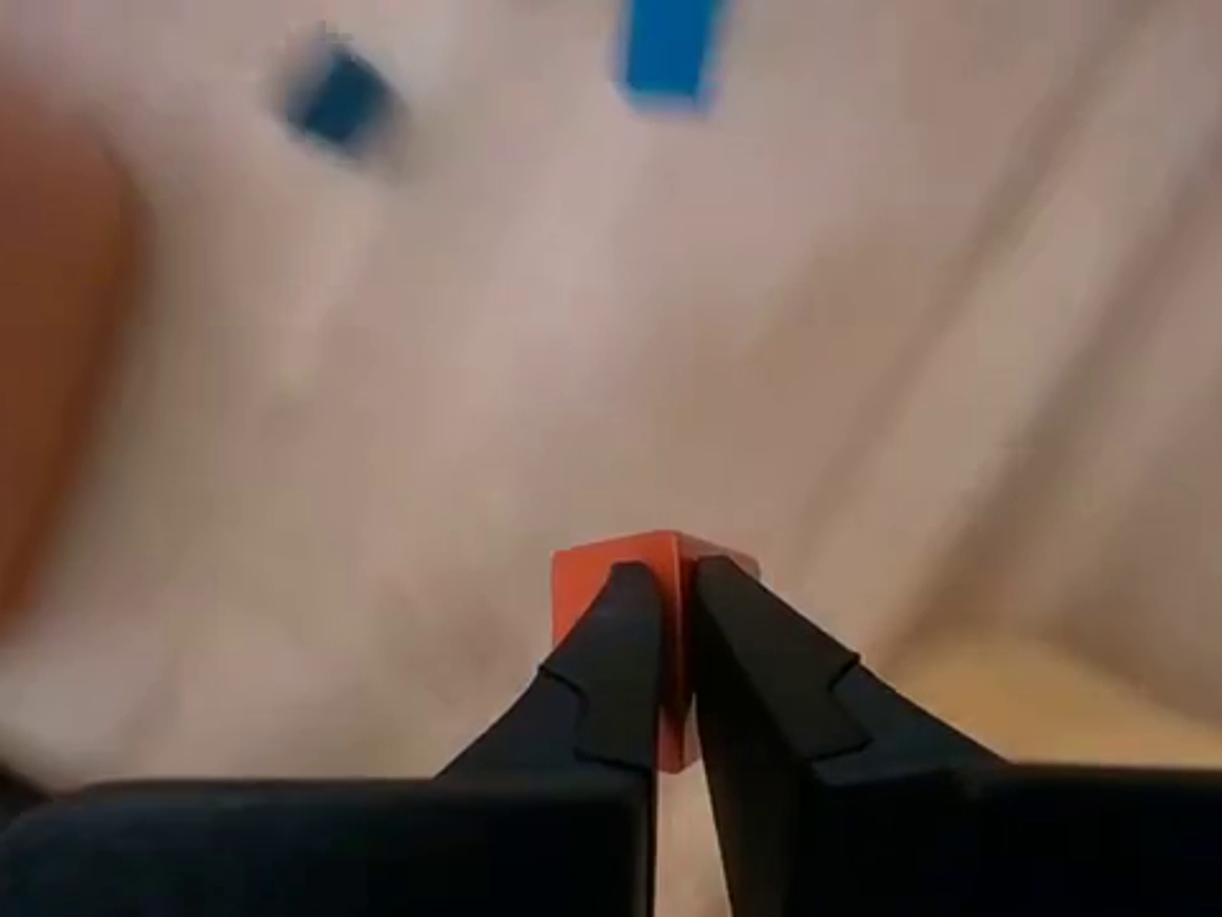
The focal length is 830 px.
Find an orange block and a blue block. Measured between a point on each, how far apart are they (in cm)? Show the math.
Orange block: at (668, 551), depth ≈ 10.3 cm
Blue block: at (663, 49), depth ≈ 27.2 cm
Difference across the image ≈ 15.0 cm
Depth difference = 27.2 - 10.3 = 16.9 cm
Straight-line distance = sqrt(difference across the image^2 + depth difference^2) = sqrt(15.0^2 + 16.9^2) = 22.6 cm
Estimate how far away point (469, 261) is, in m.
0.298
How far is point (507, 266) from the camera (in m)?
0.296
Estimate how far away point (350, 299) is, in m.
0.305
